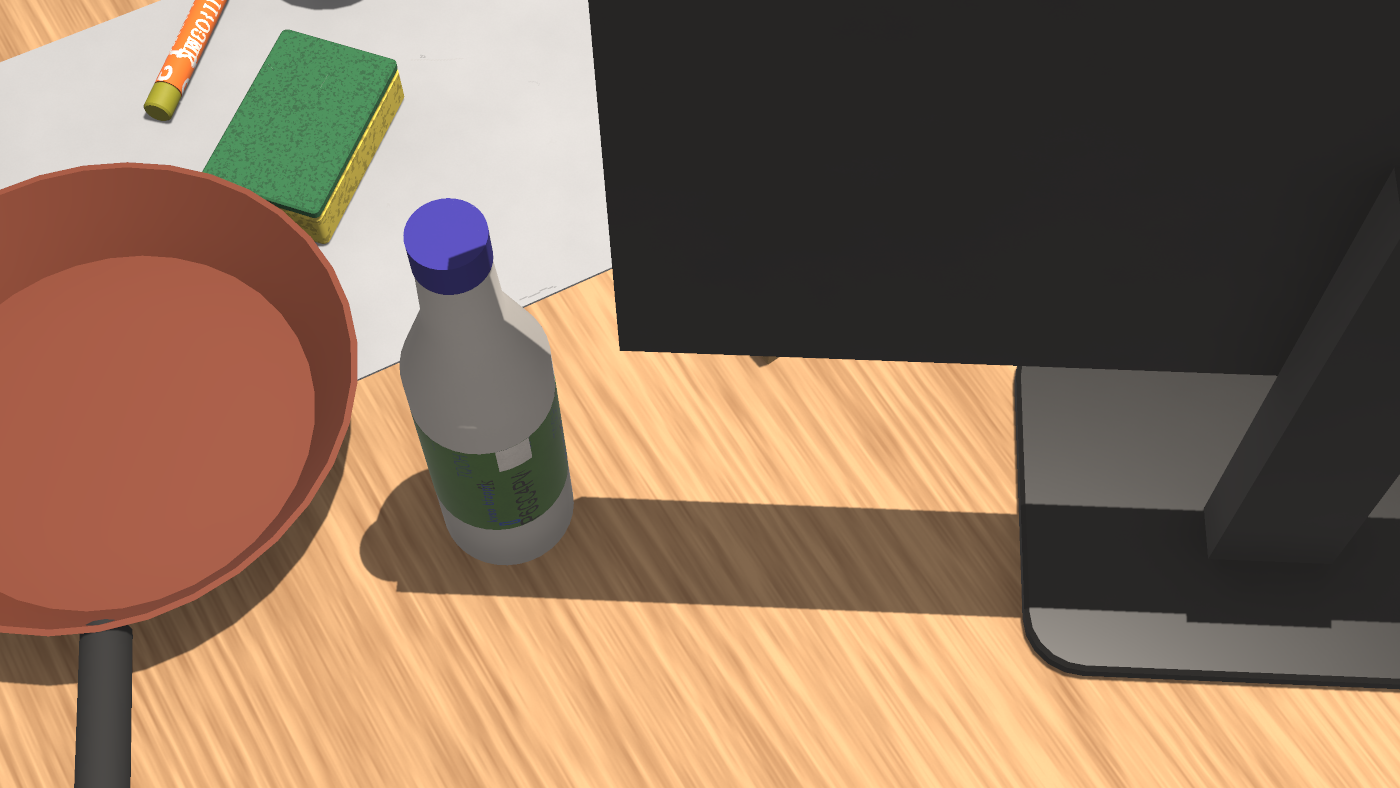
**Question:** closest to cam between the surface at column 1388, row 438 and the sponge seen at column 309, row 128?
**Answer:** The surface at column 1388, row 438.

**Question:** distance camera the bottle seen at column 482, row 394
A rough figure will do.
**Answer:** About 72 centimetres.

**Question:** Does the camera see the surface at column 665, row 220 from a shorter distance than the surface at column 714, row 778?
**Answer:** Yep.

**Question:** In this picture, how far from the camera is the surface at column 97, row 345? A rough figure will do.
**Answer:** About 90 centimetres.

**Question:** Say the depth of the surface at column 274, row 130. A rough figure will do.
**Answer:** About 93 centimetres.

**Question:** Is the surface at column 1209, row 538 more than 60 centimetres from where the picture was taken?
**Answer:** Yep.

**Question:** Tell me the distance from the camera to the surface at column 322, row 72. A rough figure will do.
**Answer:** About 95 centimetres.

